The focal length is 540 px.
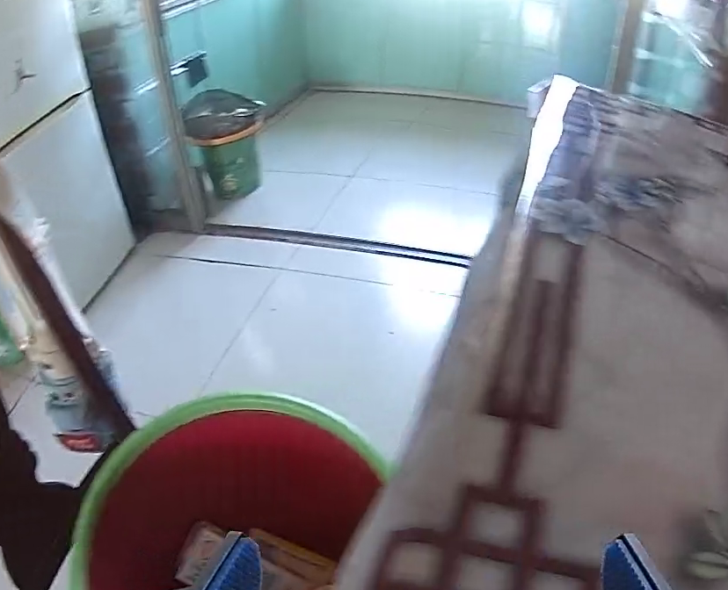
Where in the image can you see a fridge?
[19, 76]

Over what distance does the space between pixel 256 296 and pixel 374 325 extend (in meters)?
0.368

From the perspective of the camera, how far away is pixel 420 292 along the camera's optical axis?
4.872ft

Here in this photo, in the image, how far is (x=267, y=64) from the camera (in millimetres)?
2389

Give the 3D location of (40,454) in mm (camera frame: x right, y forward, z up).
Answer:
(-837, 1153, -352)

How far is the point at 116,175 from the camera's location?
1.748 metres

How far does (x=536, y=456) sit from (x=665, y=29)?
3.728ft

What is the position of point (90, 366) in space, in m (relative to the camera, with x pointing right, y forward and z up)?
(-0.298, 0.531, -0.064)

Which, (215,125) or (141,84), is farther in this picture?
(215,125)

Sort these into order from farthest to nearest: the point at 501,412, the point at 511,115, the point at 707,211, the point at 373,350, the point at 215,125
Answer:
the point at 511,115
the point at 215,125
the point at 373,350
the point at 707,211
the point at 501,412

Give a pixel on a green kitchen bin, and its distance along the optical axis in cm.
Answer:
(230, 151), 184.8 cm

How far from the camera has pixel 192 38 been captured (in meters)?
1.823

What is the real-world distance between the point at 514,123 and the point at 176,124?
1523 mm

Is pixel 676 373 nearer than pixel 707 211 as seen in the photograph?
Yes

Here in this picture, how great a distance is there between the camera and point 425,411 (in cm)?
29.8

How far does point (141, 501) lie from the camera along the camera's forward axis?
0.360 meters

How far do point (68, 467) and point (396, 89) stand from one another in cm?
232.0

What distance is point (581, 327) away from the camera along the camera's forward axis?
316mm

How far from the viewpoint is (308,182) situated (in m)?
2.013
